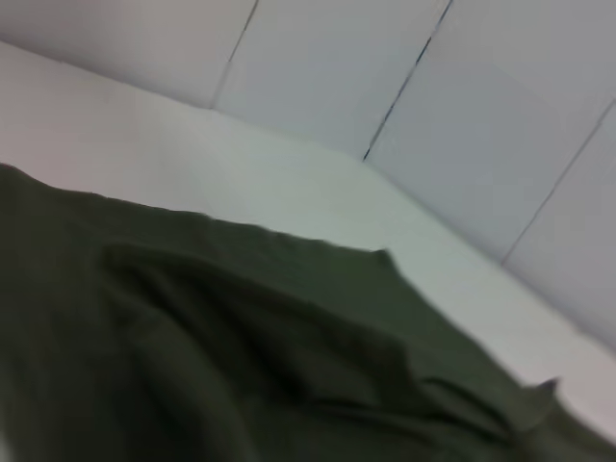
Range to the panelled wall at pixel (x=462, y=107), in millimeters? 1150 mm.
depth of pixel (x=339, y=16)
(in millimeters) 1074 mm.
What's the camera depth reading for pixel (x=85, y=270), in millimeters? 427 mm.
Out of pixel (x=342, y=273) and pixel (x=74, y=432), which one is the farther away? Pixel (x=342, y=273).
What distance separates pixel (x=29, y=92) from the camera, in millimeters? 703 mm.
